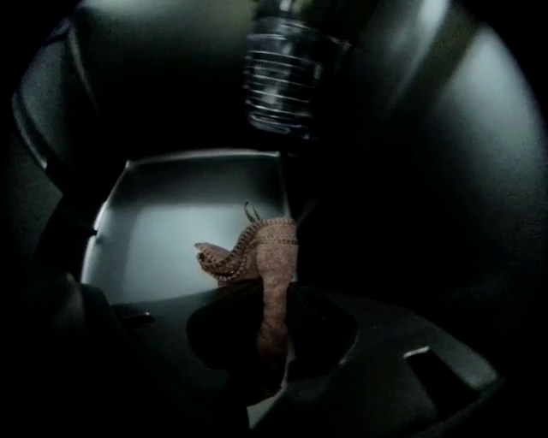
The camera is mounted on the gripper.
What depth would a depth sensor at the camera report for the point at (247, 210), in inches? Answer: approx. 6.0 inches
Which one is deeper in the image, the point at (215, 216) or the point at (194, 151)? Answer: the point at (194, 151)
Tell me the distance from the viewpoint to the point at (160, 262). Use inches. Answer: approx. 4.4 inches
